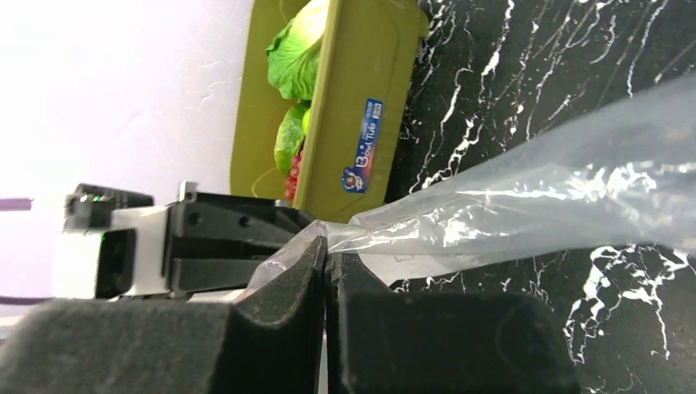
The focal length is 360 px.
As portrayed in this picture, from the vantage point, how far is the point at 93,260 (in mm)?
198

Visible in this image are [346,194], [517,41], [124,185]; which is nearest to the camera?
[517,41]

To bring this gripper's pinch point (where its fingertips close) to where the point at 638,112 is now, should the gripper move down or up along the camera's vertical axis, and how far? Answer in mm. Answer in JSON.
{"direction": "up", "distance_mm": 90}

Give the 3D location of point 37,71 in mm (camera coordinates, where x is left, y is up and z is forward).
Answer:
(467, 194, 528)

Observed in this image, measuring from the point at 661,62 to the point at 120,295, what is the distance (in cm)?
42.4

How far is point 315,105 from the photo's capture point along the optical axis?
0.39 meters

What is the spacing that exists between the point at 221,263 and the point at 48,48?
1.756 feet

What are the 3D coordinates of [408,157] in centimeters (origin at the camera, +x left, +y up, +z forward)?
(-8.5, 6.1, 50.4)

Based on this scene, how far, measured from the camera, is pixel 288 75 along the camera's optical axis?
0.54 m

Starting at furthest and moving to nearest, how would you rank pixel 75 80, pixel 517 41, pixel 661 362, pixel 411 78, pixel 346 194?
pixel 75 80
pixel 411 78
pixel 346 194
pixel 517 41
pixel 661 362

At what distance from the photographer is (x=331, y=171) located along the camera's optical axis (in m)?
0.43

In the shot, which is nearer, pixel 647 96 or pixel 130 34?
pixel 647 96

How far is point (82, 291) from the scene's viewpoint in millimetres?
194

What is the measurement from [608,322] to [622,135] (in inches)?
6.26

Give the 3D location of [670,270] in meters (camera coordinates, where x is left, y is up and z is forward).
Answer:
(-0.244, -0.053, 0.267)

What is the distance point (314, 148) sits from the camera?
39.9 cm

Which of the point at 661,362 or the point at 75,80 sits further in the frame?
the point at 75,80

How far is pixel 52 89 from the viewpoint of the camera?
0.55 m

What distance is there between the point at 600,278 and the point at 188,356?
36.1cm

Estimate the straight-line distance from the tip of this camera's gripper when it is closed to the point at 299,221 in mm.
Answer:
134

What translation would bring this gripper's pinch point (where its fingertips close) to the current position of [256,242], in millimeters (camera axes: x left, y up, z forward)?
(55, -12, 96)

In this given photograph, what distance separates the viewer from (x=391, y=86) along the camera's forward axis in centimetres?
45.3

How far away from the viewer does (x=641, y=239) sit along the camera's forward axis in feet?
0.93

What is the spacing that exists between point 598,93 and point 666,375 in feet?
0.76

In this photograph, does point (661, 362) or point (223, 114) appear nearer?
point (661, 362)

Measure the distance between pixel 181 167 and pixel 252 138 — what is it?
177 millimetres

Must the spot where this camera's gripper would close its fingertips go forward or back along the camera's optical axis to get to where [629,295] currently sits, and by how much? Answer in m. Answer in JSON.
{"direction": "forward", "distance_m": 0.137}
